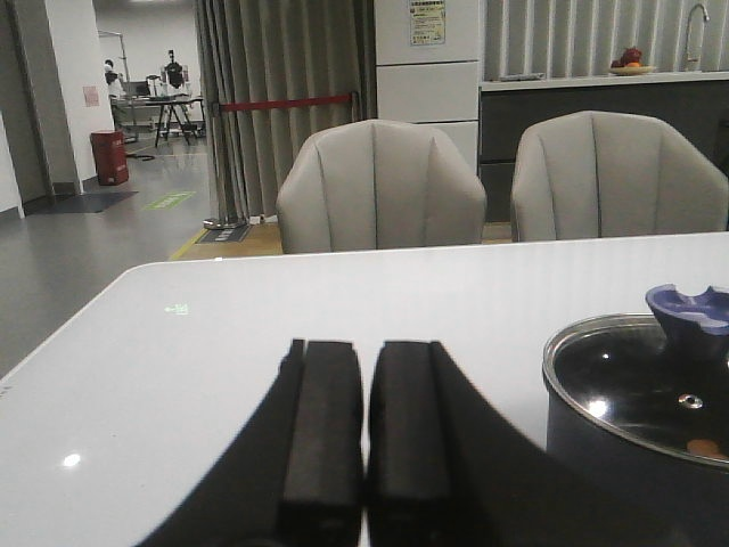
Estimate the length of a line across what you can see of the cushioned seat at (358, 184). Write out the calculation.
Actual size ≈ 42.0 cm
Edge pixels: (280, 189), (477, 178)
Apparent size = √((477 - 280)² + (189 - 178)²) = 197 px
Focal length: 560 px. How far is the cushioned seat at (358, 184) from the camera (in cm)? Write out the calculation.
Depth = focal length × actual size / apparent size = 560 × 42.0 / 197 = 119.4 cm
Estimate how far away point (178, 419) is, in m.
0.483
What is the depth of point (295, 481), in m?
0.078
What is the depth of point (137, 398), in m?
0.517
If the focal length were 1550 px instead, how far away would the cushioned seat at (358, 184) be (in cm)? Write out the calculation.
Depth = focal length × actual size / apparent size = 1550 × 42.0 / 197 = 330.5 cm
